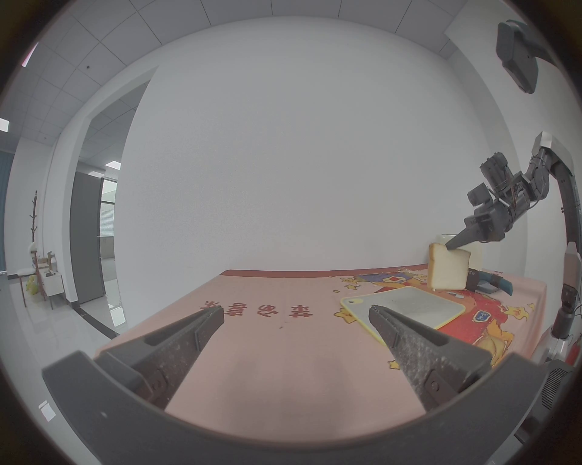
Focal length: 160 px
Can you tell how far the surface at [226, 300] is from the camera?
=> 36.1 cm
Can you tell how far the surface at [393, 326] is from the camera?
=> 7.0 cm
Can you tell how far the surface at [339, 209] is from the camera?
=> 67.0 cm
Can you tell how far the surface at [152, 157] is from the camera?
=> 67.4 cm
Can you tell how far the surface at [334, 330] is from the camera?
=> 24.6 cm
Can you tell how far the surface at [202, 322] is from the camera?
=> 7.4 cm
